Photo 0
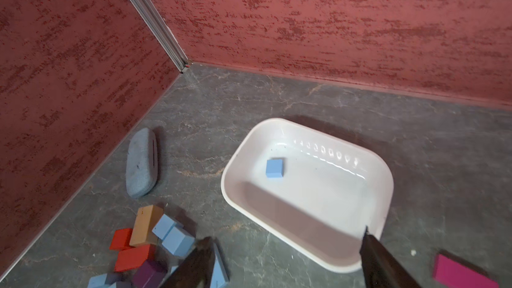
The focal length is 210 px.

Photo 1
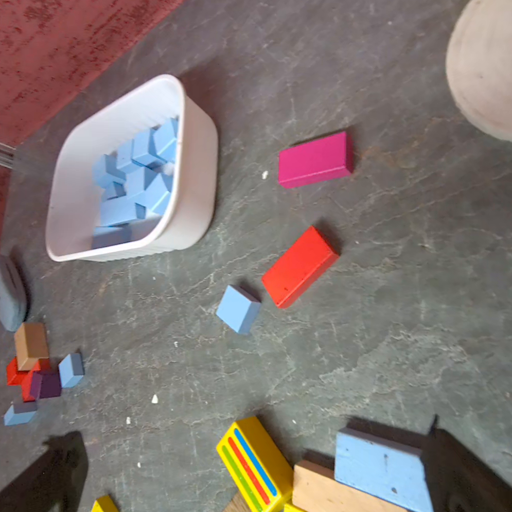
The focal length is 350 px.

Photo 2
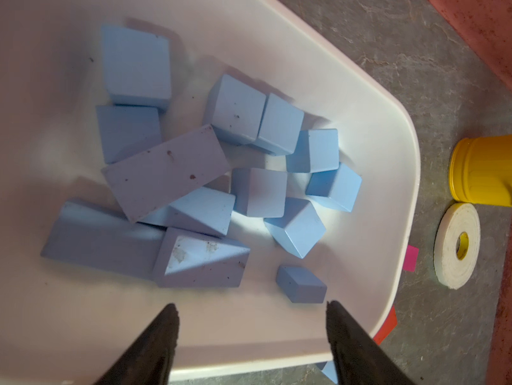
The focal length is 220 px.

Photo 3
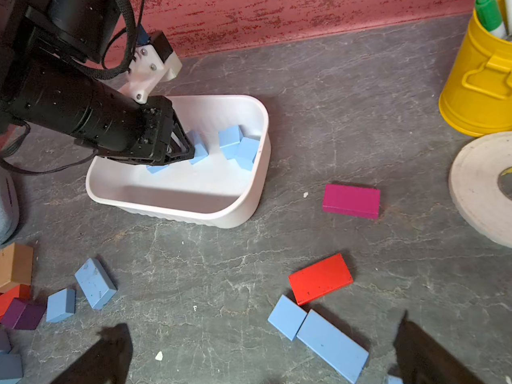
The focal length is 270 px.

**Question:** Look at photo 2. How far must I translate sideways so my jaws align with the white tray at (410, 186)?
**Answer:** 120 mm right to line up with the white tray at (410, 186).

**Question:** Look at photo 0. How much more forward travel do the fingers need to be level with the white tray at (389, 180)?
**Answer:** I'd say 167 mm.

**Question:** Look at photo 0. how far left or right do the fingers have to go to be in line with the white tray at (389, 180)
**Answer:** Best guess: 142 mm right.

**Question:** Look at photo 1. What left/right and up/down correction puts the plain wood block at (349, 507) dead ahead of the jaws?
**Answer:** Translate 62 mm right and 139 mm down.

